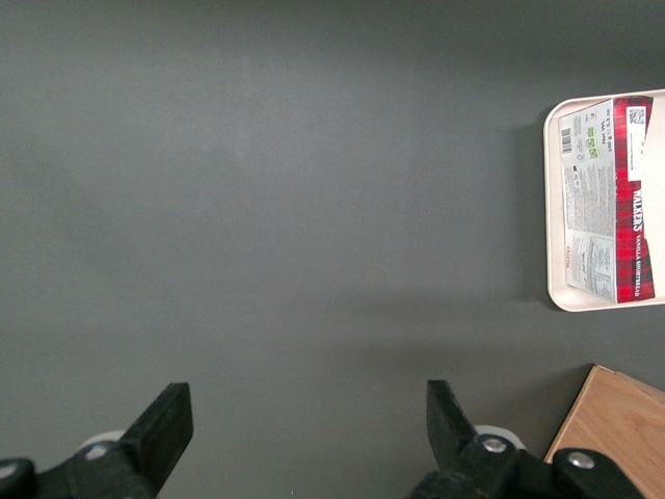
* **the tray at [553, 207] observed depth:** 0.510 m
* **Distance (the tray at [553, 207], the point at [174, 101]):** 0.496 m
* **the point at [381, 37] observed depth:** 0.487 m
* **the point at [496, 168] distance to camera:** 0.506 m
* **distance camera to the point at [407, 340]:** 0.537 m
* **lens-to-point at [162, 353] distance:** 0.545 m
* **measured depth of the point at [174, 101]:** 0.501 m
